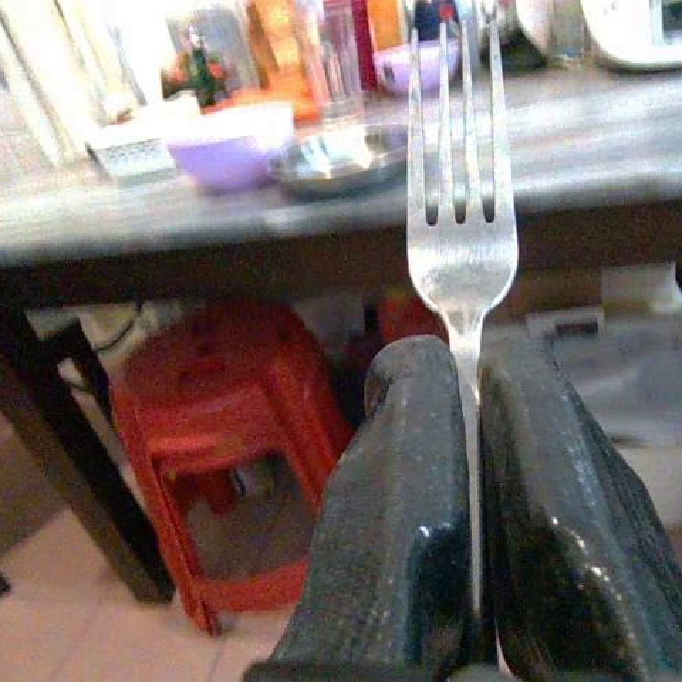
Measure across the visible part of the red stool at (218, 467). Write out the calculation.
True size ≈ 30.7 cm
Edges: (144, 495), (344, 422)
Size in the image = √((344 − 144)² + (495 − 422)²) = 213 px
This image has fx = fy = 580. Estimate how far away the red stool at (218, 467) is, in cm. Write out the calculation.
Distance from the camera = focal length × true size / size in the image = 580 × 30.7 / 213 = 83.6 cm
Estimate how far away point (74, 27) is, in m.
1.068
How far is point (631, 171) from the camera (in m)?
0.455
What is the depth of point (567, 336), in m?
1.007
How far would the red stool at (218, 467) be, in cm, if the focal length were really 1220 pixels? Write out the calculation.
Distance from the camera = focal length × true size / size in the image = 1220 × 30.7 / 213 = 175.8 cm
